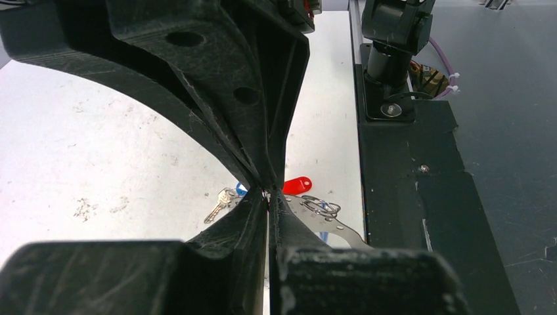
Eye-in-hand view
Q1. Is it the case that the spot at (377, 113) is closer to the camera than the black base plate at (427, 197)?
A1. No.

Q2. Is it the case that the spot at (167, 207) is closer to the camera than the spot at (236, 156)?
A2. No.

Q3. Is it the case that the spot at (450, 54) is closer to the camera than the spot at (364, 187)?
A3. No.

Q4. Is it the case that the spot at (70, 233) is closer to the camera than the spot at (56, 94)?
A4. Yes.

Q5. What is the direct line distance between the black base plate at (427, 197) and the spot at (450, 54)? In cm, please.
A5. About 31.7 cm.

Q6. Calculate the distance from the spot at (167, 207) to the spot at (236, 156). In cm, please.
A6. About 26.9 cm.

